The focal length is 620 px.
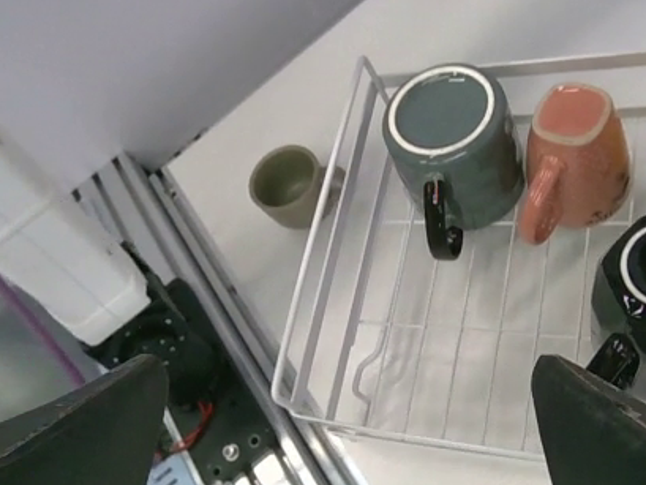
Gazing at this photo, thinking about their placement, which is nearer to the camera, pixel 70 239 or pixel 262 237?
pixel 70 239

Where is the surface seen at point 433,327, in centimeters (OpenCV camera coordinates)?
(8.6, 6.7, 47.5)

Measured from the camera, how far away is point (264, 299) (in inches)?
21.99

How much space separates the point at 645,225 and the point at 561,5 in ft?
1.155

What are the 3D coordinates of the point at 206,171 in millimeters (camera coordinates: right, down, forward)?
(-121, -74, 664)

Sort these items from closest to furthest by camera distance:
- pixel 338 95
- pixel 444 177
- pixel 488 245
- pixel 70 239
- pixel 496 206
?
1. pixel 70 239
2. pixel 444 177
3. pixel 496 206
4. pixel 488 245
5. pixel 338 95

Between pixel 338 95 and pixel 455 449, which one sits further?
pixel 338 95

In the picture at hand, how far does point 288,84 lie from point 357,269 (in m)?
0.251

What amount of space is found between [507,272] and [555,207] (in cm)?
6.8

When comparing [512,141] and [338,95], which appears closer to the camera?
[512,141]

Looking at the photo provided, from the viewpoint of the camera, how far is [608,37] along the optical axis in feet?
1.743

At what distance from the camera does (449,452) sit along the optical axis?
0.432 m

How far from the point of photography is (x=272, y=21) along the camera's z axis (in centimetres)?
71.6

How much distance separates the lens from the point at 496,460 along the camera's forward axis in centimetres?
41.5

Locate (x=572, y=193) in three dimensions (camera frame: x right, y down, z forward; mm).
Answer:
(159, -31, 386)

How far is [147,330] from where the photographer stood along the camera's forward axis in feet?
1.430

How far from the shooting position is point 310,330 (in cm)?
45.1

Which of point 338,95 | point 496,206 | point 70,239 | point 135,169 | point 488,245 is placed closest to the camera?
point 70,239

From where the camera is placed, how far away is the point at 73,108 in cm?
67.0

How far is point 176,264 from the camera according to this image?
2.037 ft

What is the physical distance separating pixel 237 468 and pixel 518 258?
0.908 feet

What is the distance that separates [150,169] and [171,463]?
0.370m

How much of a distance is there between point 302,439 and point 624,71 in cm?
40.4
